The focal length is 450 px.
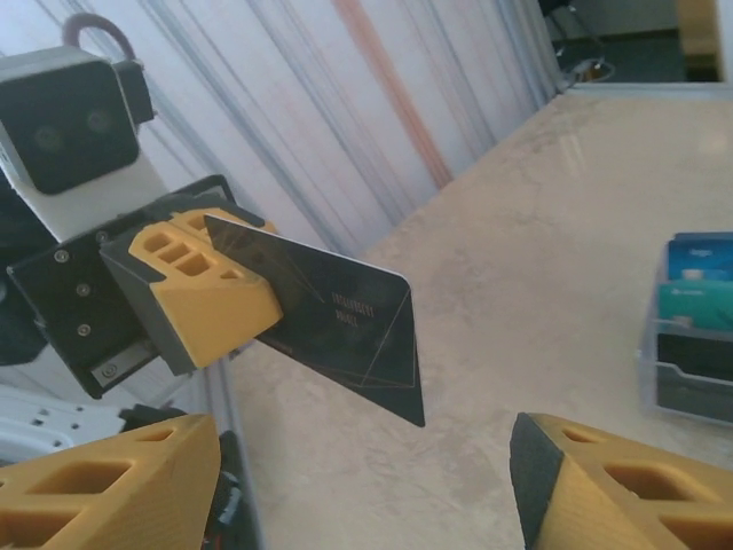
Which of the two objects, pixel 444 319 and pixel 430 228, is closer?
pixel 444 319

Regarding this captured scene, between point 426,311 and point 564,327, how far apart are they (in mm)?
167

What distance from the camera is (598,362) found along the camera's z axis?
0.38 metres

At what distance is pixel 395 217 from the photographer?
2.637 ft

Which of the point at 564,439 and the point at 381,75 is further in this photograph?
the point at 381,75

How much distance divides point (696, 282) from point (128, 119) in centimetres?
36.6

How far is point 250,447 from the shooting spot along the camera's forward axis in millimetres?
546

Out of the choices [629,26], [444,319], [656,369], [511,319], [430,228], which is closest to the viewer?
[656,369]

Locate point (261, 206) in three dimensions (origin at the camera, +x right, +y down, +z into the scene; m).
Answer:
(-0.161, -0.103, 0.713)

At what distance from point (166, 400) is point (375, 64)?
0.64 meters

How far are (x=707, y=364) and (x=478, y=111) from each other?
60.0 centimetres

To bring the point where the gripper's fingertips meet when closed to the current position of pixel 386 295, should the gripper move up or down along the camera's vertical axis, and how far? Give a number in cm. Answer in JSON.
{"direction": "up", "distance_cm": 2.8}

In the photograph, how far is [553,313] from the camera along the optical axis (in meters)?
0.44

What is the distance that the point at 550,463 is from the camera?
77 millimetres

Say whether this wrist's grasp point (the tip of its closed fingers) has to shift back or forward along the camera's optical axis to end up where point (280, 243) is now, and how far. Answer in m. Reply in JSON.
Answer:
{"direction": "forward", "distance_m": 0.039}

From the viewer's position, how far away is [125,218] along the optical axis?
18.5 cm

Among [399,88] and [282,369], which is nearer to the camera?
[282,369]

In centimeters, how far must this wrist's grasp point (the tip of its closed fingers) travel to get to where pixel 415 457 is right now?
35.1

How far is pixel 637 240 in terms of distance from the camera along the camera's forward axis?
452 millimetres

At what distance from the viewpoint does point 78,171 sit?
0.17 metres

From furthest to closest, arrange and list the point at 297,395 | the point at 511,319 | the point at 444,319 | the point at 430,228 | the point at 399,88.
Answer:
1. the point at 399,88
2. the point at 430,228
3. the point at 297,395
4. the point at 444,319
5. the point at 511,319

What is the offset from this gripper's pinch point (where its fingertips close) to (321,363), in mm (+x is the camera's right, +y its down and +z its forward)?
(-15, -3, 57)

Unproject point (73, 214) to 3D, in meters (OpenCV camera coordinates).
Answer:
(-0.115, -0.023, 0.178)

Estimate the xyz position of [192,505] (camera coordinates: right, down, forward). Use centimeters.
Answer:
(-3.1, 4.3, 8.2)

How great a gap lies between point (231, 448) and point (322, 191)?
0.41 meters

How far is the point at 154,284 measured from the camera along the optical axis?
0.15 meters

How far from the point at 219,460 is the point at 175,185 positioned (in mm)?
632
